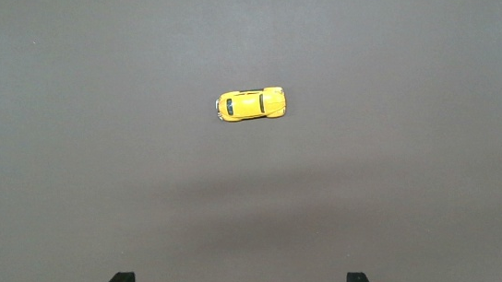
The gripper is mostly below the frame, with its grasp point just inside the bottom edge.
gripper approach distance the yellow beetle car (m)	0.400
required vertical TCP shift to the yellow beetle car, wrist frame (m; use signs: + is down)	-0.090
